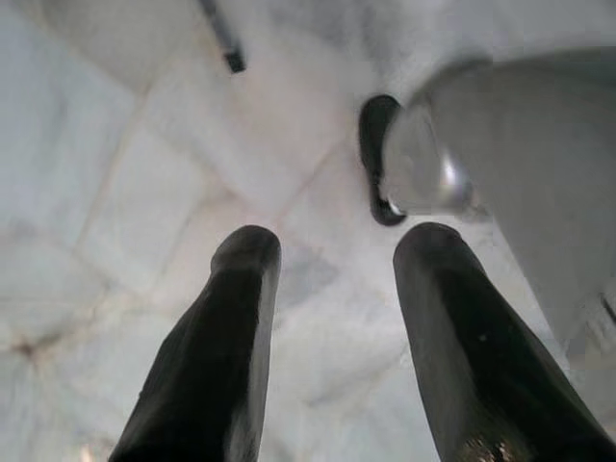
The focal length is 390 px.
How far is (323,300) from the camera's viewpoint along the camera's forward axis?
62.5 centimetres

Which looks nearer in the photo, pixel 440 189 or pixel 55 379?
pixel 440 189

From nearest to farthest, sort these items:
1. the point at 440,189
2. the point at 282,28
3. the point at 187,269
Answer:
the point at 440,189, the point at 282,28, the point at 187,269

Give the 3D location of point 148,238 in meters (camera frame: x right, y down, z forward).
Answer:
(-0.256, 0.004, 0.615)

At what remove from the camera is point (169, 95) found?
0.551 meters

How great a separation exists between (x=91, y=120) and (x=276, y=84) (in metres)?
0.283

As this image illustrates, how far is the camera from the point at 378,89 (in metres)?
0.537

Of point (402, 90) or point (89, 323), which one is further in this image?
point (89, 323)

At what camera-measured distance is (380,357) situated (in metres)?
0.649

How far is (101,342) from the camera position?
2.206ft

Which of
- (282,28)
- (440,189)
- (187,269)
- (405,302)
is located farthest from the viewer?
(187,269)

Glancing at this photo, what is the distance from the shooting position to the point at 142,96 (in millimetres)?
555

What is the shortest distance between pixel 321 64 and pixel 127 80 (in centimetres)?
28.0

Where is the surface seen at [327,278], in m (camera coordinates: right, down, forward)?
(0.029, 0.068, 0.615)

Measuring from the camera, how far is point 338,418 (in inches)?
27.02

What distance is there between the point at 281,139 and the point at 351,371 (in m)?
0.398

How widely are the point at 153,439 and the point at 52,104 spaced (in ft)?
2.176

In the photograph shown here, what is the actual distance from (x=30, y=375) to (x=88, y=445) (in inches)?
6.82

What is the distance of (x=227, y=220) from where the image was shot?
1.959 feet

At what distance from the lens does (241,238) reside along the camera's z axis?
0.094 metres

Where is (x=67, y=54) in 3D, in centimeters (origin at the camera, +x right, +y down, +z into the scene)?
(-34.7, -26.1, 54.8)

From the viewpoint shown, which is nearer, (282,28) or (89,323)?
(282,28)
